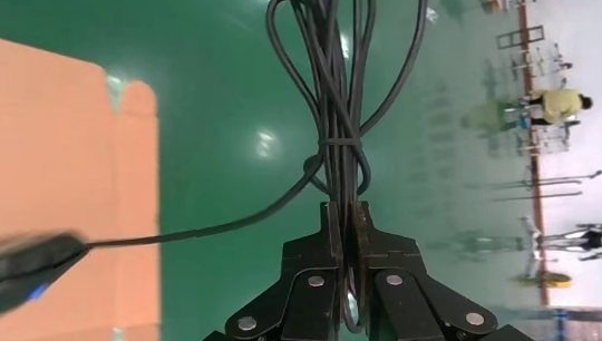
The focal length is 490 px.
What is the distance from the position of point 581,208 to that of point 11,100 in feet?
13.922

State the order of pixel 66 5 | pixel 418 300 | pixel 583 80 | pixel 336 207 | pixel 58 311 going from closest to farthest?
pixel 418 300 < pixel 336 207 < pixel 58 311 < pixel 66 5 < pixel 583 80

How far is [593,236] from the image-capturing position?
378.3 centimetres

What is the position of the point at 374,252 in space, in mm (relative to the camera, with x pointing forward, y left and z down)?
(126, -19, 22)

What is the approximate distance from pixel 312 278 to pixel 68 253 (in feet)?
1.478

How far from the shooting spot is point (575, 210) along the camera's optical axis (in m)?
3.865

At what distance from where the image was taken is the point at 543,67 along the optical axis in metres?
4.086

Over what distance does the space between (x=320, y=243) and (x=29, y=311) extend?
428 millimetres

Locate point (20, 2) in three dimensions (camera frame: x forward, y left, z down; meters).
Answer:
(0.554, 0.306, -0.182)

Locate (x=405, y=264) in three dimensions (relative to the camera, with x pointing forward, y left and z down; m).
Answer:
(0.119, -0.026, 0.024)

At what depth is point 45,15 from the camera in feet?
1.883

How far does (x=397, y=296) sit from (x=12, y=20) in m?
0.578

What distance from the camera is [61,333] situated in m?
0.479

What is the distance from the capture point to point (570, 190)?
3.902 meters

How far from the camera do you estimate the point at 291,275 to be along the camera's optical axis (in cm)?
11.9

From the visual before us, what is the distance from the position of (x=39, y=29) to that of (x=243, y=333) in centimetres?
57.7

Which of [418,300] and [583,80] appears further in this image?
[583,80]

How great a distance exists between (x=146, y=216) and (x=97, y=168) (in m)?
0.085

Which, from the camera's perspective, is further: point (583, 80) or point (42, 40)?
point (583, 80)

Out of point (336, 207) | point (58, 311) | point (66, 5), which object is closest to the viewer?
point (336, 207)

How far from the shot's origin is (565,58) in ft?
13.193

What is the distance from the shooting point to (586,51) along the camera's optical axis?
396.1 cm
